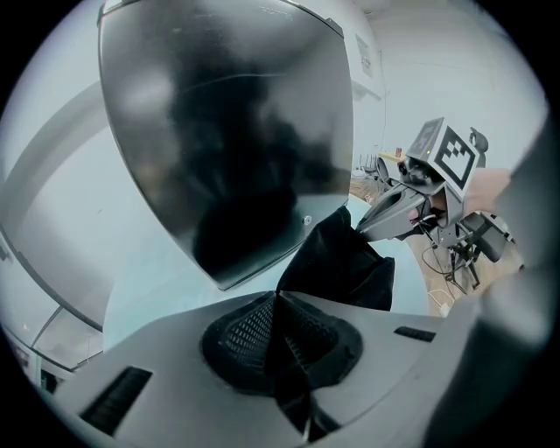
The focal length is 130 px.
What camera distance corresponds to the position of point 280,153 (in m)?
0.165

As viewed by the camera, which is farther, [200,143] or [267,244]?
[267,244]

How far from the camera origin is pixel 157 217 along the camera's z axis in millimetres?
113

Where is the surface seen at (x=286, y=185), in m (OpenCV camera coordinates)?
(0.011, -0.059, 0.196)

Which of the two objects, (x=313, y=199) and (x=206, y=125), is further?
(x=313, y=199)

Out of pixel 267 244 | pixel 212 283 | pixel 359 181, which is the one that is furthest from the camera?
pixel 359 181

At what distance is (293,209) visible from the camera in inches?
8.97

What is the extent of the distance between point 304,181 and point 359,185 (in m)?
1.615

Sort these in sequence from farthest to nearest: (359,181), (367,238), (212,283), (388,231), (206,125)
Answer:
(359,181), (212,283), (367,238), (388,231), (206,125)

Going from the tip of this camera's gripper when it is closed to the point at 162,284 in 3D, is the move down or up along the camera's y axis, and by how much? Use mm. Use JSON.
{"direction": "down", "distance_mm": 116}

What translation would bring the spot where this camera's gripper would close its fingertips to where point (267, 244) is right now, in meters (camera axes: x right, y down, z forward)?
(-0.029, -0.018, 0.119)

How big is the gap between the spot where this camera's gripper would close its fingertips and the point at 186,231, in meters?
0.130

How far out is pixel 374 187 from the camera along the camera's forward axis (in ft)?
5.020

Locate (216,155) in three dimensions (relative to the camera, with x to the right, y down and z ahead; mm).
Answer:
(-66, -73, 123)

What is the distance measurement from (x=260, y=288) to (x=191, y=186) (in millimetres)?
217

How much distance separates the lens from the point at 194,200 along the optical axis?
13.0 centimetres

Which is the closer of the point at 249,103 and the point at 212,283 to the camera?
the point at 249,103

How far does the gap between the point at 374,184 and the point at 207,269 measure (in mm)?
2057

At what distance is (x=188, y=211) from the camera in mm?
131

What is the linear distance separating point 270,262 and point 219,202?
16.0 centimetres

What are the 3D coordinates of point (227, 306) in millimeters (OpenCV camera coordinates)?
(-33, 53, 73)

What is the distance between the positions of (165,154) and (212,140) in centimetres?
4.8

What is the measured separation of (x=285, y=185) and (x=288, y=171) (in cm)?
2.1

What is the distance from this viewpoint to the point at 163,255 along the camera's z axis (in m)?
0.369

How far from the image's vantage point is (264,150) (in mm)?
150

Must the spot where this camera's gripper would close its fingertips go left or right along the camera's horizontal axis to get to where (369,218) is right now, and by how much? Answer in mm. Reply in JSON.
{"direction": "right", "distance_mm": 126}

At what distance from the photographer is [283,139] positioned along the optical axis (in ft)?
0.518
